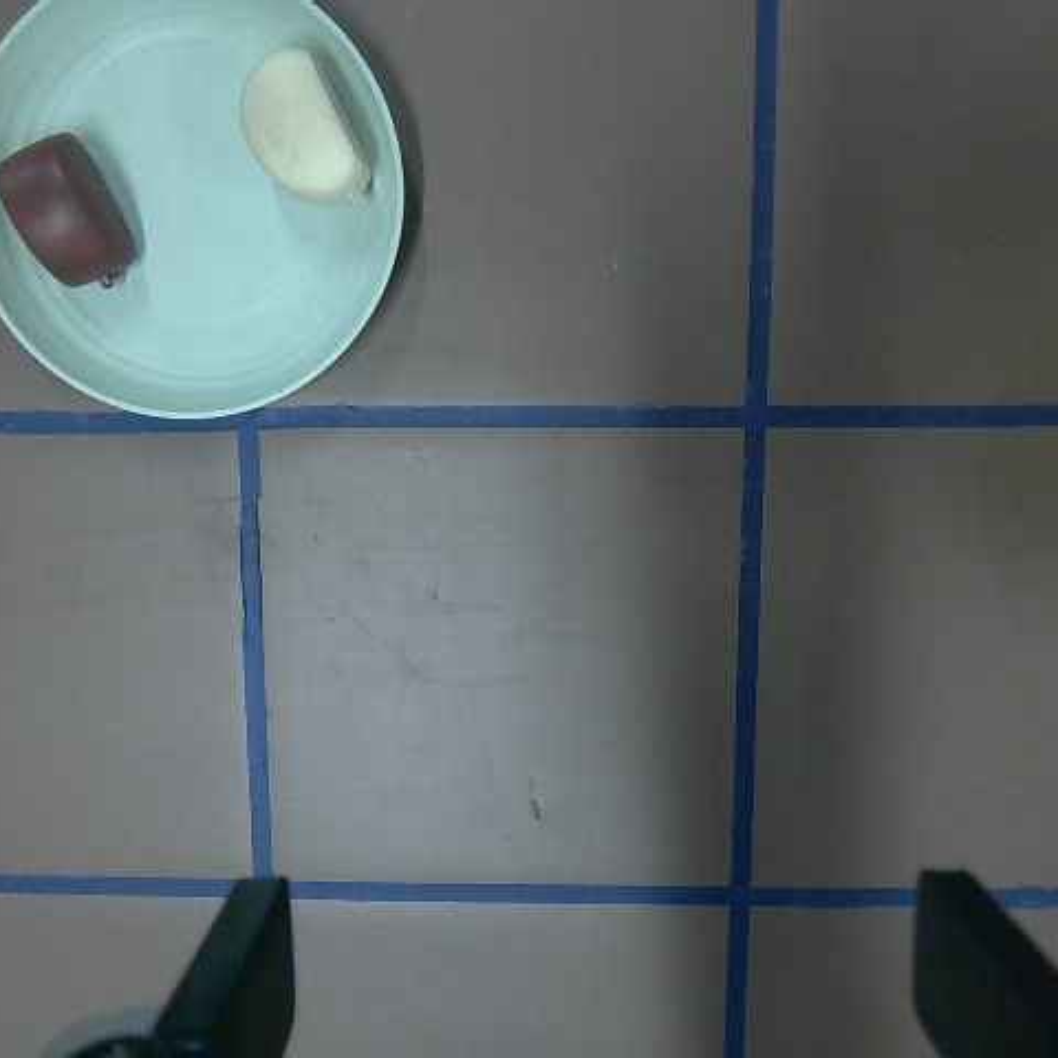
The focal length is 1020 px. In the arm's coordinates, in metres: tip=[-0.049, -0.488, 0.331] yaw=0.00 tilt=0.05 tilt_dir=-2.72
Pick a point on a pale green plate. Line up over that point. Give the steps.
Pale green plate: at (254, 285)
Going straight down, the gripper lands at: (572, 565)
Offset right in the picture ~ -0.147 m
Offset up in the picture ~ 0.134 m
Picture right, in the arm's axes = (cos(yaw), sin(yaw)) = (cos(0.00), sin(0.00)) = (1.000, 0.000)
Picture up, in the arm's axes = (-sin(yaw), cos(yaw)) = (0.000, 1.000)
Move = offset right * picture right + offset up * picture up = -0.147 * (1.000, 0.000) + 0.134 * (0.000, 1.000) = (-0.147, 0.134) m
New position = tip + move = (-0.049, -0.488) + (-0.147, 0.134) = (-0.196, -0.354) m
Length of the move = sqrt((-0.147)**2 + 0.134**2) = 0.199 m
Lined up before moving (within 0.02 m)? 0.199 >= 0.02, so no
